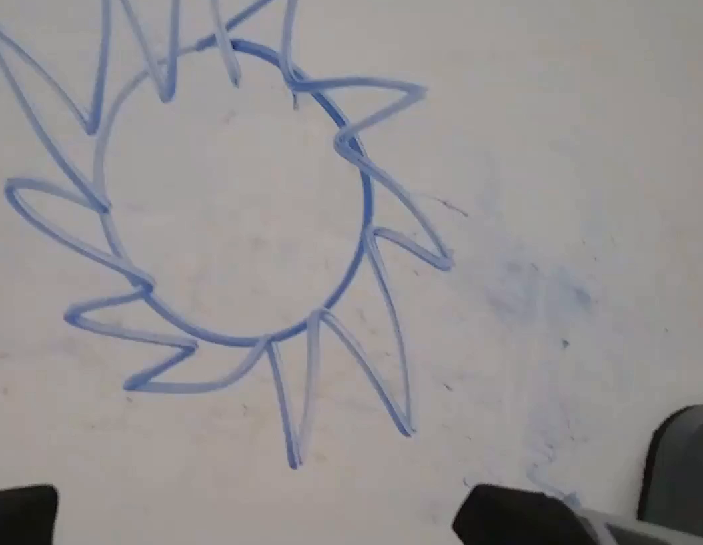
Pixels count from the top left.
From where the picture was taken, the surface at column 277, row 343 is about 23.1 centimetres away.
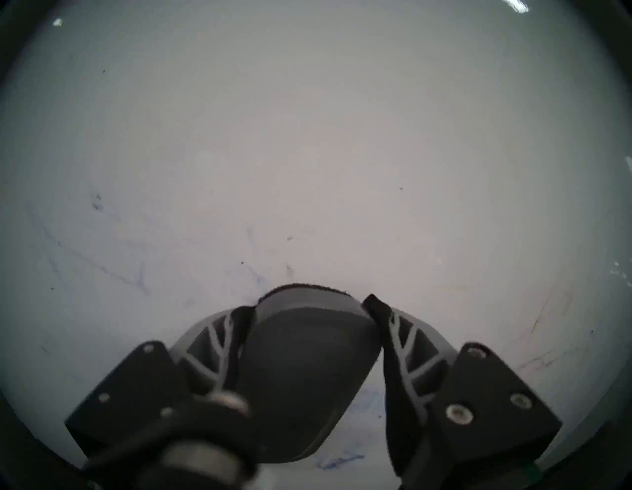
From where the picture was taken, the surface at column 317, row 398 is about 11.3 centimetres away.
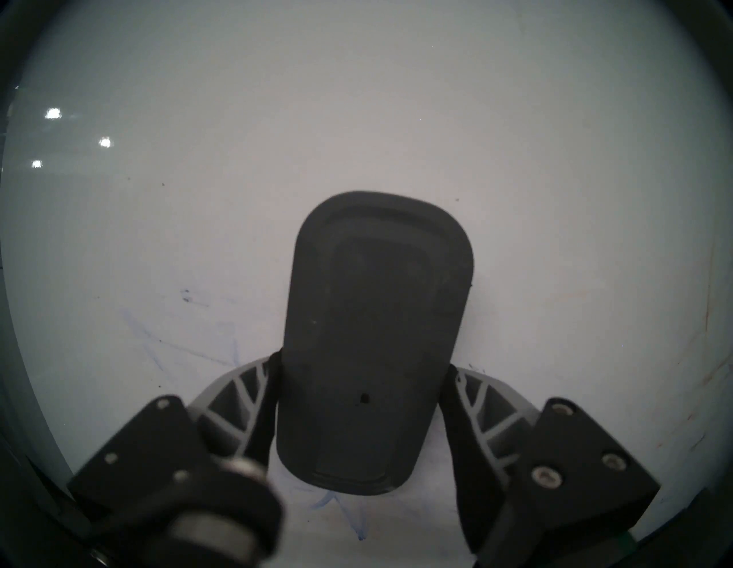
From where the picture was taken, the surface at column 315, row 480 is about 11.1 centimetres away.
